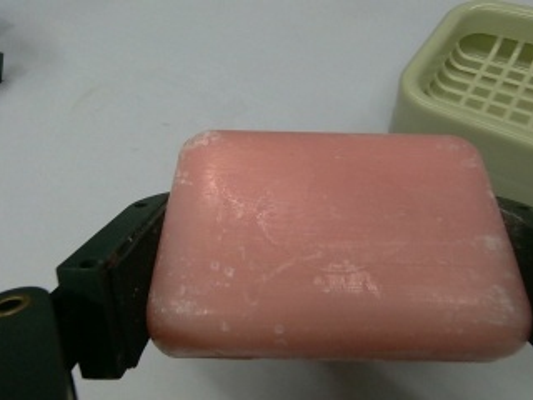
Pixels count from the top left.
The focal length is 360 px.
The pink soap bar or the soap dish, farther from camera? soap dish
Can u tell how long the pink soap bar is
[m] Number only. 0.070
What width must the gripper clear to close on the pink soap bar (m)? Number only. 0.049
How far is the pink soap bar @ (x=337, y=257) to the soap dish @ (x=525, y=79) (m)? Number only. 0.153
